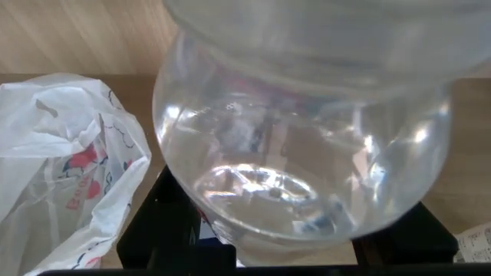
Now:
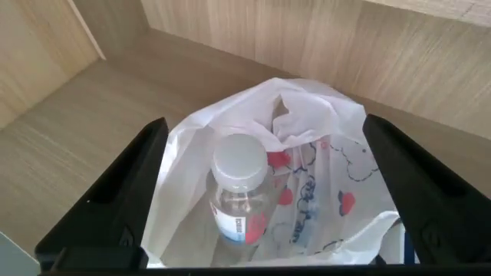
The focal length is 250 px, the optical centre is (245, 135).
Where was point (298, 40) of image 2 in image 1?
[80, 41]
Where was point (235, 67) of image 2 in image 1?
hidden
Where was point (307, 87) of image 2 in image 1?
[54, 82]
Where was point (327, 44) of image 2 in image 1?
[103, 37]
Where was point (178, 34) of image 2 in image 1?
out of view
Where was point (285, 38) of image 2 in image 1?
[69, 43]
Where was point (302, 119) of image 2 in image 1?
[75, 113]
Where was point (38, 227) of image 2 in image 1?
out of view
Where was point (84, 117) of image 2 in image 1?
out of view
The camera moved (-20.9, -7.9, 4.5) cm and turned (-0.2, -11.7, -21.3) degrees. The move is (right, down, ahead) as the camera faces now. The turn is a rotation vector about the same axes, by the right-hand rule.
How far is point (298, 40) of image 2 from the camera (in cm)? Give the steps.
Match in image 1: (80, 41)
Lens distortion: small
Corrected for the turn = (80, 41) rotated by (0.2, 11.7, 21.3) degrees = (184, 8)
Shift in x = 184 − 298 = -114 px
Pixels from centre = 184 − 245 = -61 px
Depth = (focal length × move right − pixels from centre × move ahead) / shift = (250 × (-20.9) − (-61) × 4.5) / (-114) = (-5225 − (-274.5)) / (-114) = -4950.5 / (-114) = 43.4 cm
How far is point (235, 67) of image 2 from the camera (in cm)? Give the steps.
Match in image 1: hidden, so can't triangulate
Depth ≈ 51.9 cm
